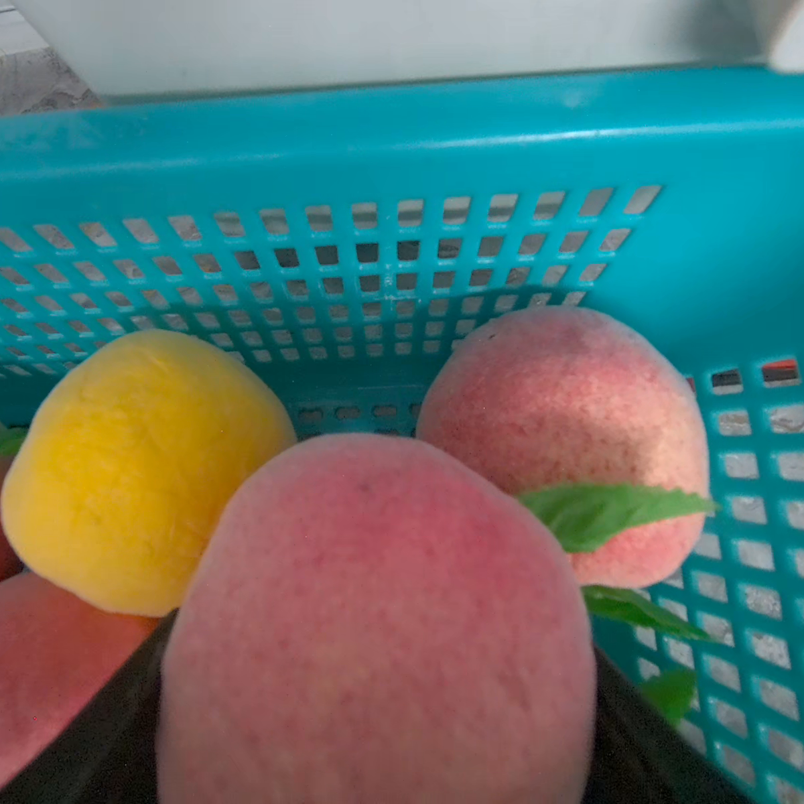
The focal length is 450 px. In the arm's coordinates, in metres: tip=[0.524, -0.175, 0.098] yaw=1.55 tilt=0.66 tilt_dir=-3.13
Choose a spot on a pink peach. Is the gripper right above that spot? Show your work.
Pink peach: pixel (374, 612)
Spot straight below the gripper: (370, 635)
Offset right in the picture: about 0.001 m
Offset up in the picture: about 0.014 m
Picture right, in the arm's axes = (cos(yaw), sin(yaw)) = (cos(1.55), sin(1.55)) = (0.021, 1.000)
Picture up, in the arm's axes = (-sin(yaw), cos(yaw)) = (-1.000, 0.021)
Move = offset right * picture right + offset up * picture up = 0.001 * (0.021, 1.000) + 0.014 * (-1.000, 0.021) = (-0.014, 0.001) m
Target = tip + move = (0.524, -0.175) + (-0.014, 0.001) = (0.510, -0.174) m
Distance to move = sqrt((-0.014)^2 + 0.001^2) = 0.014 m
Lined up (within 0.02 m)? 0.014 < 0.02, so yes
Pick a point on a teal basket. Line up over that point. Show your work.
Teal basket: pixel (364, 126)
Spot straight below the gripper: (370, 635)
Offset right in the picture: about -0.001 m
Offset up in the picture: about 0.092 m
Picture right, in the arm's axes = (cos(yaw), sin(yaw)) = (cos(1.55), sin(1.55)) = (0.021, 1.000)
Picture up, in the arm's axes = (-sin(yaw), cos(yaw)) = (-1.000, 0.021)
Move = offset right * picture right + offset up * picture up = -0.001 * (0.021, 1.000) + 0.092 * (-1.000, 0.021) = (-0.092, 0.001) m
Target = tip + move = (0.524, -0.175) + (-0.092, 0.001) = (0.432, -0.174) m
Distance to move = sqrt((-0.092)^2 + 0.001^2) = 0.092 m
Lined up to begin with (within 0.02 m)? 0.092 >= 0.02, so no
